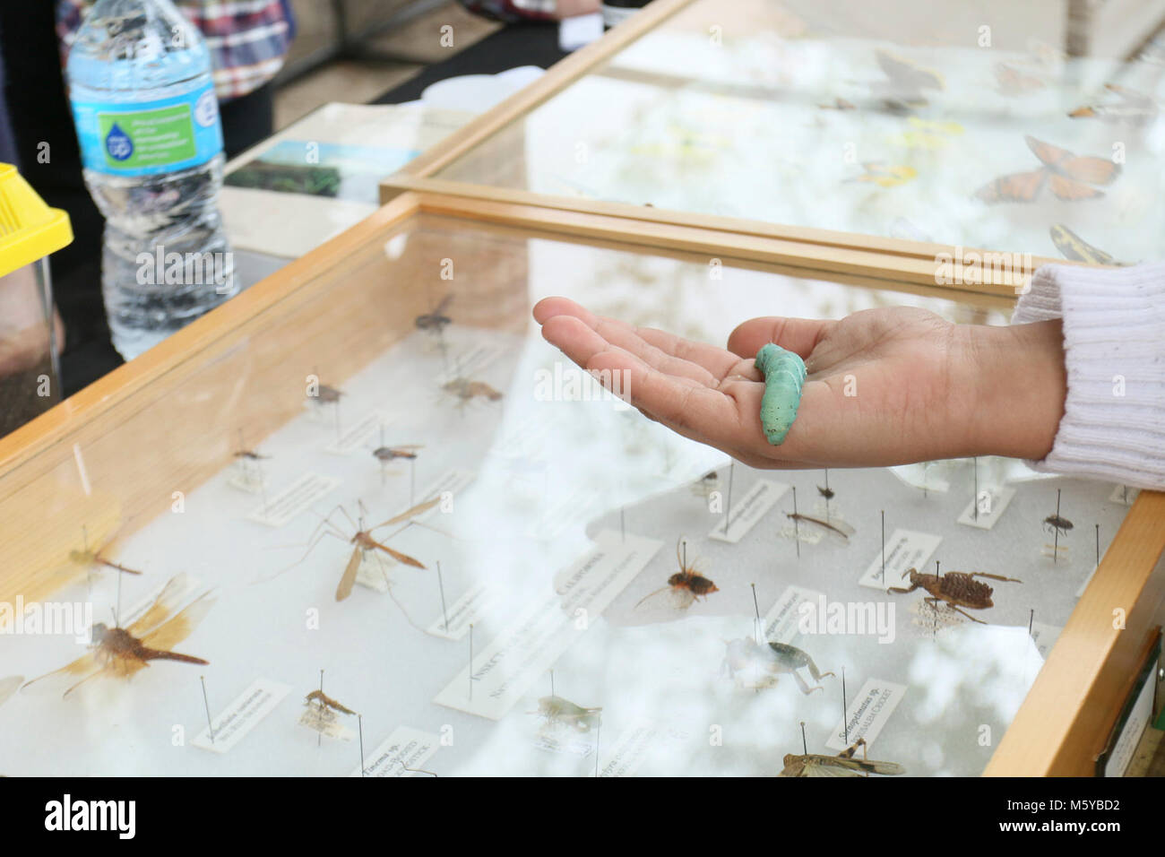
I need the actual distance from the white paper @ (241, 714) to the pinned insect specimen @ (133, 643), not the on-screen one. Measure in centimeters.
Roughly 5.2 centimeters.
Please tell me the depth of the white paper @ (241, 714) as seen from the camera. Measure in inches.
Roughly 23.4 inches.
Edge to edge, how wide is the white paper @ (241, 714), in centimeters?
Roughly 1.1 centimeters.
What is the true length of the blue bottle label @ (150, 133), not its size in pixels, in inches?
Roughly 2.5 inches.
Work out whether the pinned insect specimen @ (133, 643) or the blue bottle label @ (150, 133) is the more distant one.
The blue bottle label.
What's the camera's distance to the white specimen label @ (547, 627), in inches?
Roughly 24.6 inches.
